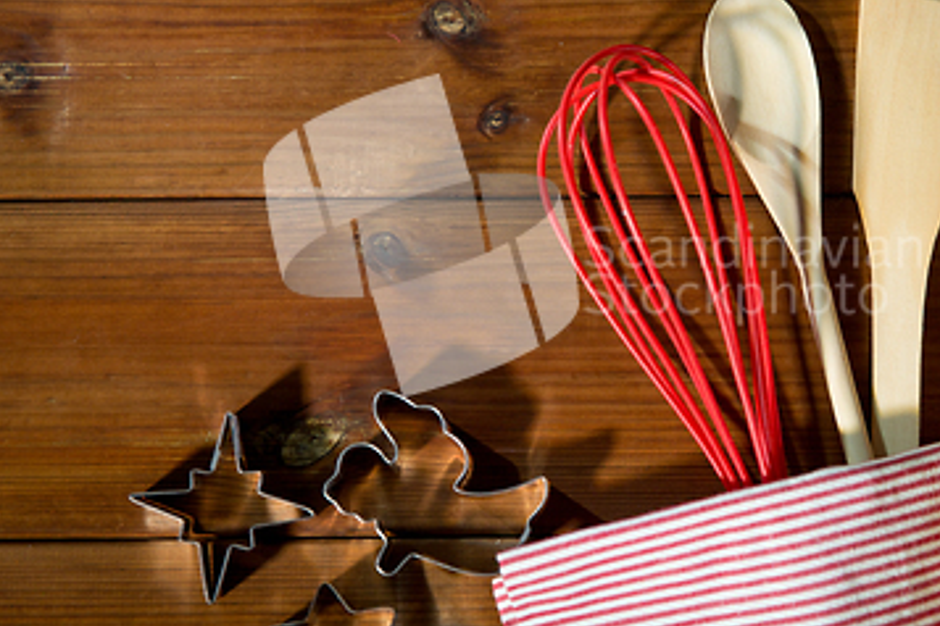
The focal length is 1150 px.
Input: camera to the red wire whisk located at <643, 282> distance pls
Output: 45.2 centimetres
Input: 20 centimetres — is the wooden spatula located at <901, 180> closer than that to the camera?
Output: no
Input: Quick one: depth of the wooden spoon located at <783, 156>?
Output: 44.9 centimetres
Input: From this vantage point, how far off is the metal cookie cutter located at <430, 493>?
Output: 45.4 centimetres
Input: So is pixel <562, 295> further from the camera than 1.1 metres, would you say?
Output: no
